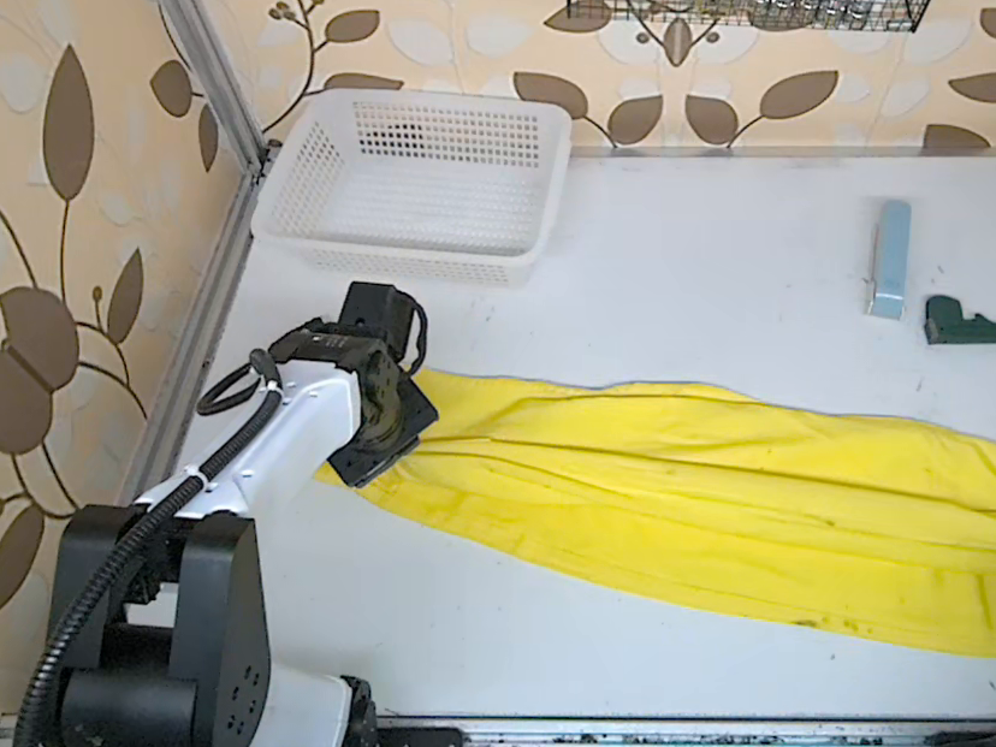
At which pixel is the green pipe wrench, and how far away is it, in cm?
(943, 320), 103.3 cm
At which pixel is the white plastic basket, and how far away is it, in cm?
(373, 184), 118.1 cm
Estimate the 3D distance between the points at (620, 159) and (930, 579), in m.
0.673
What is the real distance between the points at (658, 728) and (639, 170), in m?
0.698
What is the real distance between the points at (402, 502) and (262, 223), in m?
0.369
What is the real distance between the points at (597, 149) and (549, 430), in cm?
46.5
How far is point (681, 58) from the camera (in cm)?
114.8
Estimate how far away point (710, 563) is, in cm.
88.0
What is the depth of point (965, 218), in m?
1.157
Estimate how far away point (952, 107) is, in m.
1.202
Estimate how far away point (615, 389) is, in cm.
97.9
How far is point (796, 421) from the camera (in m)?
0.945
